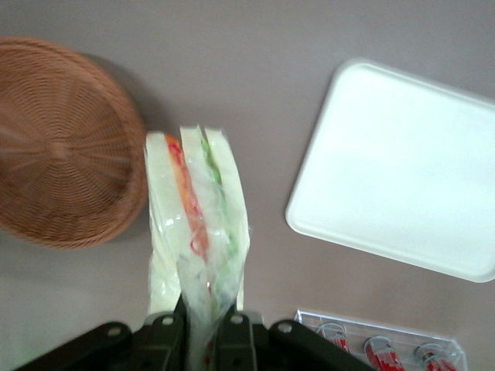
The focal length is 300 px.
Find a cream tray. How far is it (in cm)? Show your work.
Location: (403, 171)
Edge pixels: (386, 257), (435, 82)
Apparent span = √((435 - 386)² + (257 - 82)²) = 182 px
Real span ≈ 28.0 cm
Distance = focal length × real span / apparent span = 300 × 28.0 / 182 = 46.2 cm
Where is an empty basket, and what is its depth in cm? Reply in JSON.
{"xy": [62, 146], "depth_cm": 44.4}
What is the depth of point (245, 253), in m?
0.14
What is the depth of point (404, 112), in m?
0.43
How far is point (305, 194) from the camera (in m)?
0.47
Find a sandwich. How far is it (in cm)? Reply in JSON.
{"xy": [196, 224], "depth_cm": 14.2}
